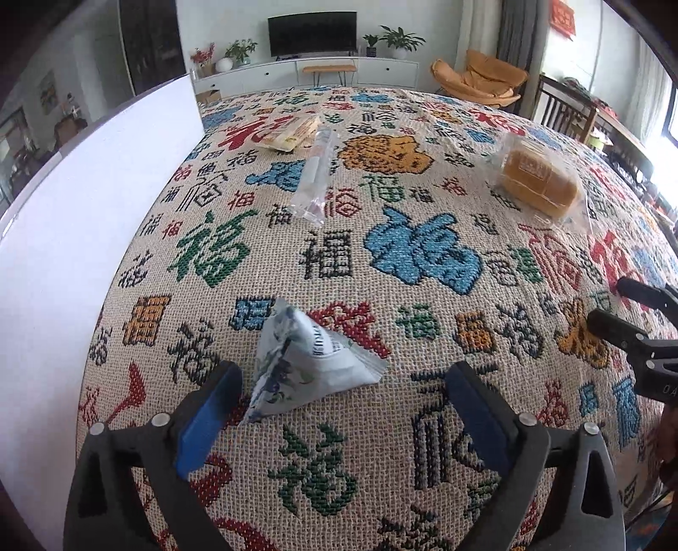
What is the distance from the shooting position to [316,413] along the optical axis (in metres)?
0.102

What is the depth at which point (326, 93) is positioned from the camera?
367mm

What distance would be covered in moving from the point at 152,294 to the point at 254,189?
0.370ft

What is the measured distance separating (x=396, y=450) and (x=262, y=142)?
260 millimetres

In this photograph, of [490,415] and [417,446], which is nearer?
[490,415]

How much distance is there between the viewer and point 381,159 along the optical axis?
8.45 inches

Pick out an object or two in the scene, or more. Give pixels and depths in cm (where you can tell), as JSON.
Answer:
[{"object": "patterned tablecloth", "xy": [424, 212], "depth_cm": 17.3}, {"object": "white board", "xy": [85, 237]}, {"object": "long clear packet", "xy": [316, 178]}, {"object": "yellow packet", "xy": [293, 132], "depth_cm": 22.3}]

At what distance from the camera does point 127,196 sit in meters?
0.149

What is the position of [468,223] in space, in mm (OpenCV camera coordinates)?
(90, -49, 168)

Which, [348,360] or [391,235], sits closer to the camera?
[348,360]

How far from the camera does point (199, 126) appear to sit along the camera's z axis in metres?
0.252

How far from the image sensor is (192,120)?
233 millimetres

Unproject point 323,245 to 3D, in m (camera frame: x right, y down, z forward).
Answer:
(-0.011, -0.028, 0.156)

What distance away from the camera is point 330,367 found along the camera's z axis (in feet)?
0.295

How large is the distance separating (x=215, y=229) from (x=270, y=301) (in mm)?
79

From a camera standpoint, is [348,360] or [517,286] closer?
[348,360]

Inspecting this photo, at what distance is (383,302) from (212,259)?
4.25 inches

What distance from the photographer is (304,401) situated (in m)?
0.096
